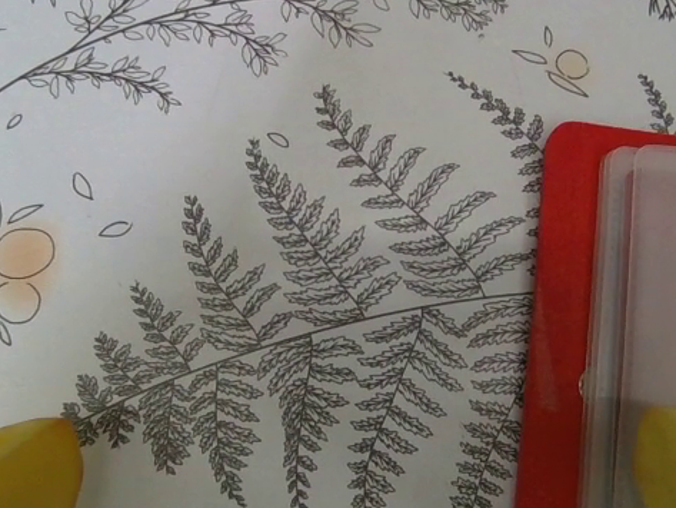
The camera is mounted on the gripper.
Pixel (3, 274) appears at a camera distance of 115 mm.
Pixel (370, 93) sits 122 mm from the camera.
The distance between the lens and pixel (42, 399) is 111 mm.
Pixel (433, 188) appears at a camera distance of 118 mm.
The Euclidean distance from pixel (42, 399) to pixel (423, 256) measures 81 mm.
Pixel (423, 256) sits 116 mm from the camera.
